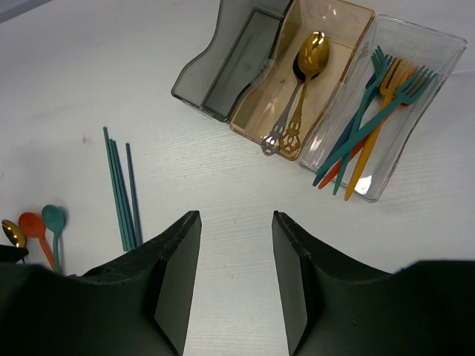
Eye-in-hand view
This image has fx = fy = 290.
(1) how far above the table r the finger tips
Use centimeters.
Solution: 20.5 cm
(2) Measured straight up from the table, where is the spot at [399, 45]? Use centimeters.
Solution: 2.5 cm
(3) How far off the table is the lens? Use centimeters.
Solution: 34.7 cm
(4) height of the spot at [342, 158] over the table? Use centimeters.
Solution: 6.0 cm
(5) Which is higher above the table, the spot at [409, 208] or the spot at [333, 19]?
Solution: The spot at [333, 19]
